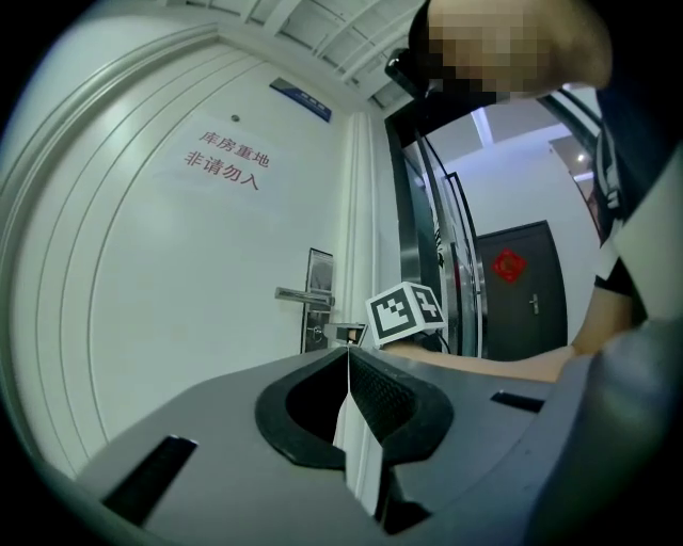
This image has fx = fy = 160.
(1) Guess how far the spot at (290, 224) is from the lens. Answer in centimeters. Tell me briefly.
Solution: Along the camera's viewing axis, the spot at (290, 224) is 37.9 centimeters out.
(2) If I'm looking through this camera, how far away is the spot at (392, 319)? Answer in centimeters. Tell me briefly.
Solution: The spot at (392, 319) has a depth from the camera of 19.2 centimeters.
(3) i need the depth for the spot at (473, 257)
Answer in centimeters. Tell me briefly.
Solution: From where the picture was taken, the spot at (473, 257) is about 111.7 centimeters away.
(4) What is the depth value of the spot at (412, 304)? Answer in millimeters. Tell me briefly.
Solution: The spot at (412, 304) sits 182 millimeters from the camera.
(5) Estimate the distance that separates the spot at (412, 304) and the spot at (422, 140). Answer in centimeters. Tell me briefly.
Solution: The distance from the spot at (412, 304) to the spot at (422, 140) is 107.8 centimeters.
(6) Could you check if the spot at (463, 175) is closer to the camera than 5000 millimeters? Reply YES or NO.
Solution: YES.
